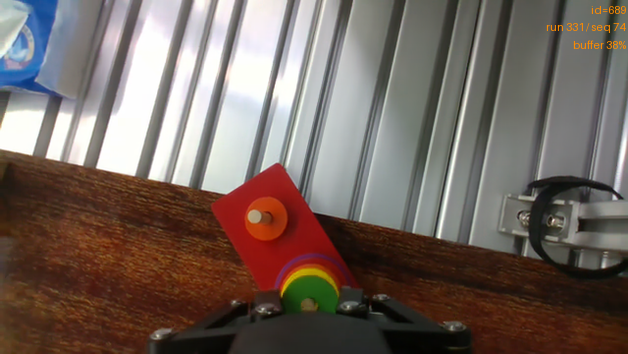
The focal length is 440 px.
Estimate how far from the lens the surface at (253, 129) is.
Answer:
Approximately 13.0 inches.
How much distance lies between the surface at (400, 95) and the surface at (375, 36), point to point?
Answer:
Approximately 2.0 inches.
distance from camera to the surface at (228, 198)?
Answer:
Approximately 12.1 inches.
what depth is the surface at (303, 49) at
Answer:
Approximately 13.3 inches.
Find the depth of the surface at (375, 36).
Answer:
Approximately 13.3 inches.
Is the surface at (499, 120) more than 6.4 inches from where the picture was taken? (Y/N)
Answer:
Y.
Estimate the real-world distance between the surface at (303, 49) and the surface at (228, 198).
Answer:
Approximately 5.0 inches.
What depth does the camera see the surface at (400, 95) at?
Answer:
Approximately 13.0 inches.
